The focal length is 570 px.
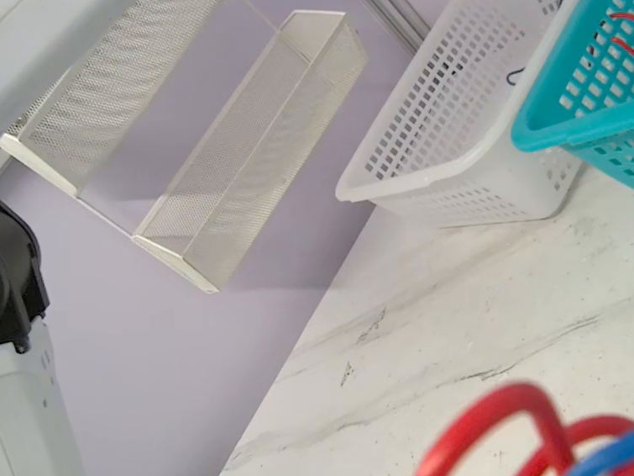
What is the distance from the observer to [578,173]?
1.481ft

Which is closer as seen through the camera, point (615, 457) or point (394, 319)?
point (615, 457)

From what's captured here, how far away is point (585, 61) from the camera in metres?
0.374

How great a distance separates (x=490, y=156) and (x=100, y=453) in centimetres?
57.4

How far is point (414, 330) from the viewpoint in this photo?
52.0 centimetres

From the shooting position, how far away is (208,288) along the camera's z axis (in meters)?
0.650

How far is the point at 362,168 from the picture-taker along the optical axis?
0.614m

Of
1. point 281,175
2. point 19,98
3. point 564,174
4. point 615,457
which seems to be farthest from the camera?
point 281,175

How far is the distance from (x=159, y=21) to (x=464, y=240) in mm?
368

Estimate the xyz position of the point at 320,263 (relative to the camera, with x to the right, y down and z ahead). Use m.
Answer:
(0.010, 0.038, 0.811)

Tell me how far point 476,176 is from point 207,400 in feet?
1.608

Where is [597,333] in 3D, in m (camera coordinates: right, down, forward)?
(0.178, 0.057, 0.336)

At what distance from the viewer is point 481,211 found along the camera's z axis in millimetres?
481

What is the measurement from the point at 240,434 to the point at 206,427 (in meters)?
0.046

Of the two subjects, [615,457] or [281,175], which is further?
[281,175]

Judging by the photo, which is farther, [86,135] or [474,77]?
[474,77]

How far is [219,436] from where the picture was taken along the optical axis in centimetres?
74.8

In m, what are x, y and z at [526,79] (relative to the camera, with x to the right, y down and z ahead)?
(0.144, -0.098, 0.381)

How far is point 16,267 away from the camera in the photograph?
33.0 centimetres

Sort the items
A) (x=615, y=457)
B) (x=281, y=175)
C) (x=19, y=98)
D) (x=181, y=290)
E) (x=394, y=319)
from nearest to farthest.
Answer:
(x=615, y=457) < (x=19, y=98) < (x=394, y=319) < (x=281, y=175) < (x=181, y=290)

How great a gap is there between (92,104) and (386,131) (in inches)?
11.47

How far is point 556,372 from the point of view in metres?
0.345

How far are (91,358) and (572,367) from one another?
0.562 meters
